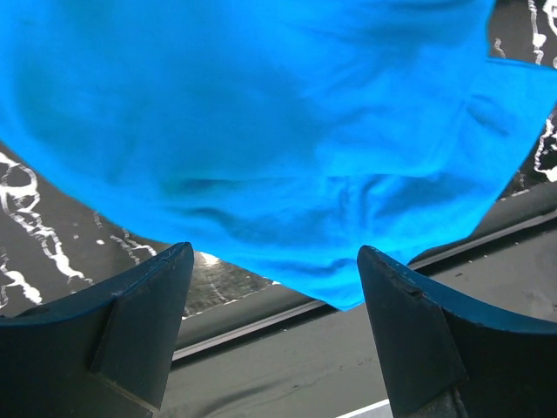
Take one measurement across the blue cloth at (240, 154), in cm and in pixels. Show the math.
Actual size ≈ 30.8 cm
Edge pixels: (19, 154), (526, 154)
Apparent size = 526 - 19 = 507 px
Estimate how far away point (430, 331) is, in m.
0.083
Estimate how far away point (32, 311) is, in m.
0.076
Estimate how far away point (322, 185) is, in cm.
20.2
